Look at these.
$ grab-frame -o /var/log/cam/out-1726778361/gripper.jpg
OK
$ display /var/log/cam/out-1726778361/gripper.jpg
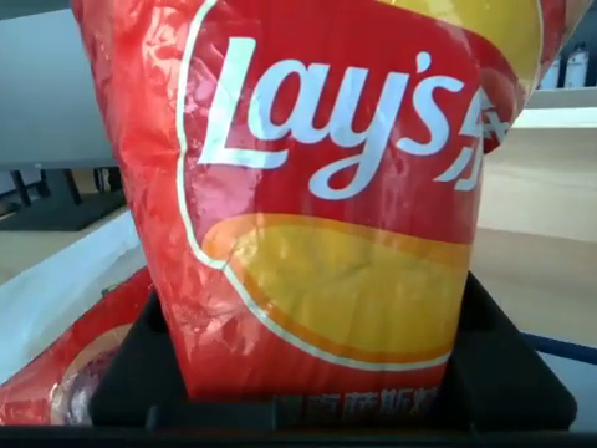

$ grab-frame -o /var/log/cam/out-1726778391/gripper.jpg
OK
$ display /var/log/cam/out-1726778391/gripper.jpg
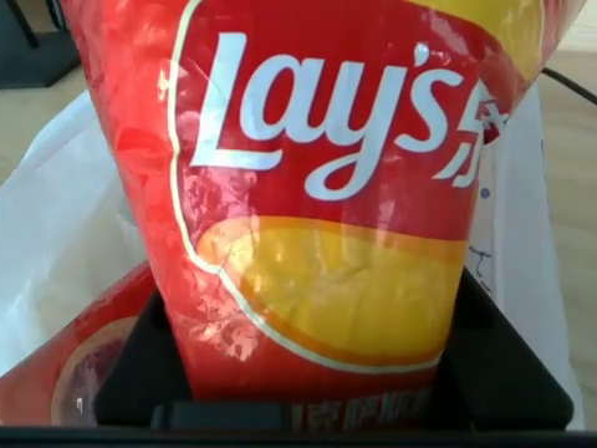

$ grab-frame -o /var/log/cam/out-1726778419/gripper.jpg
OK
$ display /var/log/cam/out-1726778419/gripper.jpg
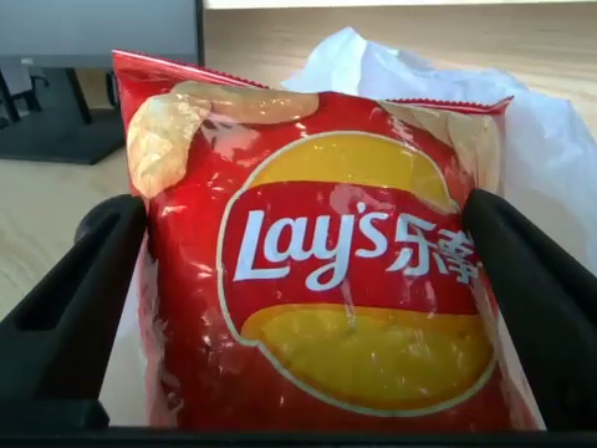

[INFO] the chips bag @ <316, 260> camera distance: 3.6 inches
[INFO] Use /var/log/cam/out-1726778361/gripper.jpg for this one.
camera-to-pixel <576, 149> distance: 17.9 inches
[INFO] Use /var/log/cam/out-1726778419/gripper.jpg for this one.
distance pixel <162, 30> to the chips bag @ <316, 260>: 16.7 inches
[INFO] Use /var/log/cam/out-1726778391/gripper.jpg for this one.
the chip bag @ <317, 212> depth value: 2.4 inches
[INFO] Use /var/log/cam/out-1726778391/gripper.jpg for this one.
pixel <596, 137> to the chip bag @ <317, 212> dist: 11.6 inches
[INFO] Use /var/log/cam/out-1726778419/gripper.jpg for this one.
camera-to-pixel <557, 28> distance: 13.6 inches
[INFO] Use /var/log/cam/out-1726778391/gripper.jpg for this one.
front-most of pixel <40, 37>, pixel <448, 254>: Pixel <448, 254>
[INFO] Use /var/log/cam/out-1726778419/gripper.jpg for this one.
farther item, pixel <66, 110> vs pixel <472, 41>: Pixel <66, 110>
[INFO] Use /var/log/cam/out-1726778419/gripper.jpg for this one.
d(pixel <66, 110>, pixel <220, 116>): 21.7 inches
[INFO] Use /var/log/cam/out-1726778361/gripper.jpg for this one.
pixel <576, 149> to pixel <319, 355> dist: 19.7 inches
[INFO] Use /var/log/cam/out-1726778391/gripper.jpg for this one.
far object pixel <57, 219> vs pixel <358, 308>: Pixel <57, 219>
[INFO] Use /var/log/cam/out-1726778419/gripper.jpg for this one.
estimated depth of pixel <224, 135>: 4.4 inches
